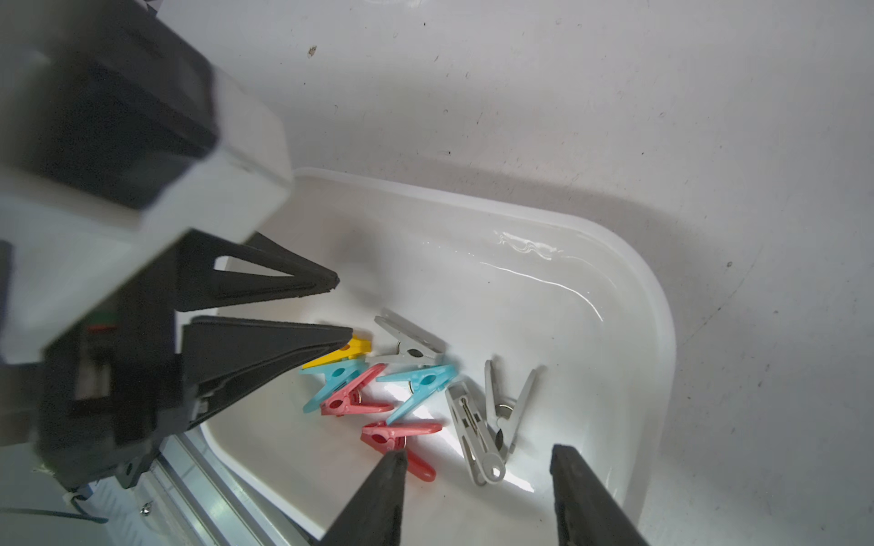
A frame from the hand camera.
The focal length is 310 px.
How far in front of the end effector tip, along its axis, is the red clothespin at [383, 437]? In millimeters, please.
76 millimeters from the fingertips.
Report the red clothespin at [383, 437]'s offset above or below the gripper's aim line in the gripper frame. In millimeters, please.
The gripper's vertical error to the red clothespin at [383, 437], expressed in its own frame, is 89 millimeters down.
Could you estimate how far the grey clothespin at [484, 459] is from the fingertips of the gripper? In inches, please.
Estimated at 4 inches.
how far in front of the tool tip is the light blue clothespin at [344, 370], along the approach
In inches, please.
Estimated 4 inches.
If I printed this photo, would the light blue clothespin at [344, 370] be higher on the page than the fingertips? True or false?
True.
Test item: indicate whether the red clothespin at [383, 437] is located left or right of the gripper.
From what I can see, left.
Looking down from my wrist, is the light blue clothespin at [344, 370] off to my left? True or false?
true
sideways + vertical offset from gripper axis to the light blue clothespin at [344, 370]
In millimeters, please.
Move the gripper 82 millimeters to the left and 64 millimeters down.
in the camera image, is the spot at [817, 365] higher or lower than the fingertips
The spot at [817, 365] is higher in the camera image.
